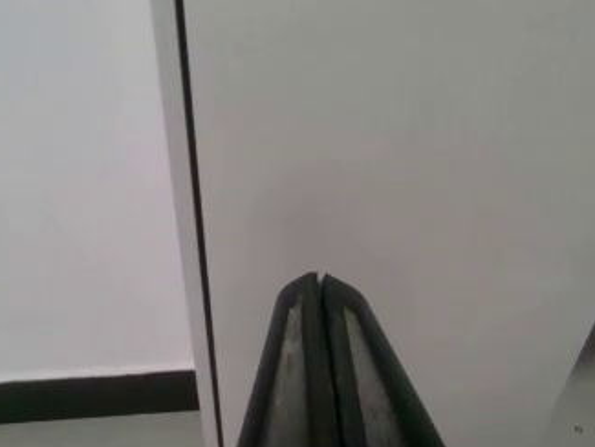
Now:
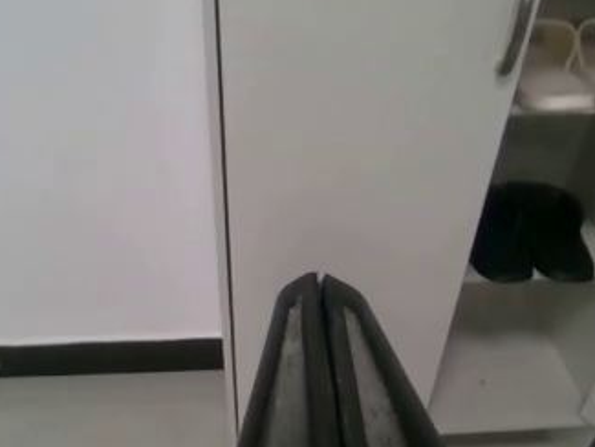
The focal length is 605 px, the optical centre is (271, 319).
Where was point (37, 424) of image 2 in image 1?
out of view
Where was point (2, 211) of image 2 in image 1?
out of view
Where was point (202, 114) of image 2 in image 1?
[154, 39]
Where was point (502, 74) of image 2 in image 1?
out of view
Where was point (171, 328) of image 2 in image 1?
[131, 360]
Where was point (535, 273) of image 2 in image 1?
out of view
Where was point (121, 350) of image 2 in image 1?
[65, 391]
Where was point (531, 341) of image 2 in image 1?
out of view
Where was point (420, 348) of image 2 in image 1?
[516, 404]
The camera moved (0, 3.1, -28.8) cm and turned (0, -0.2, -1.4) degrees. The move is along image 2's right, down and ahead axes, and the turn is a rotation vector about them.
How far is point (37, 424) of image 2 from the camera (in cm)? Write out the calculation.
Same point in image 1: out of view, so can't triangulate
Estimated depth ≈ 102.2 cm
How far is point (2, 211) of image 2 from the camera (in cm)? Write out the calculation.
Same point in image 1: out of view, so can't triangulate
Estimated depth ≈ 88.0 cm
